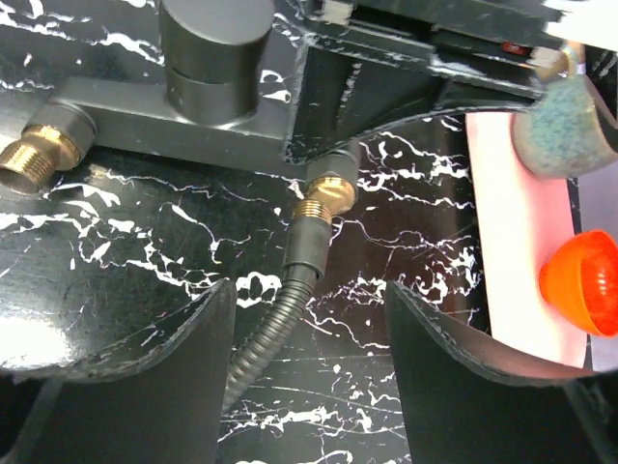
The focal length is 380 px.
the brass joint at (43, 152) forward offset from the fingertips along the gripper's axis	62 mm.
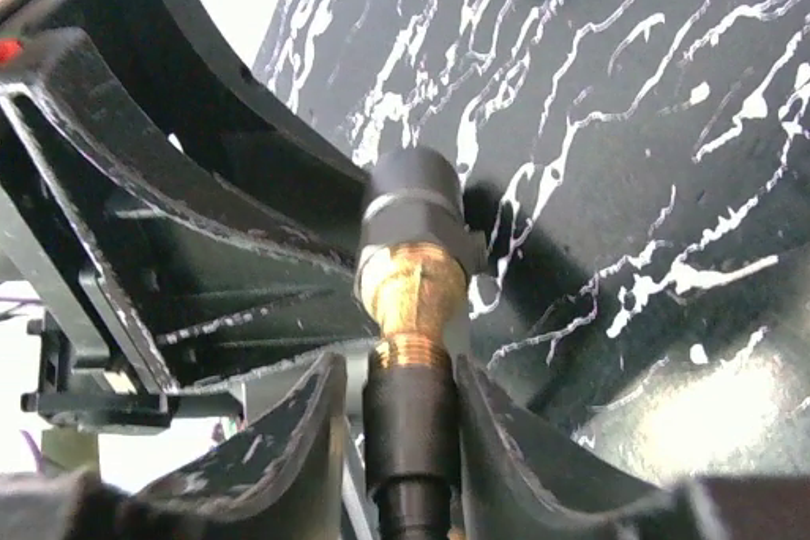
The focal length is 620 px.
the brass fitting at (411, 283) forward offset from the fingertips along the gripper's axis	10 mm.
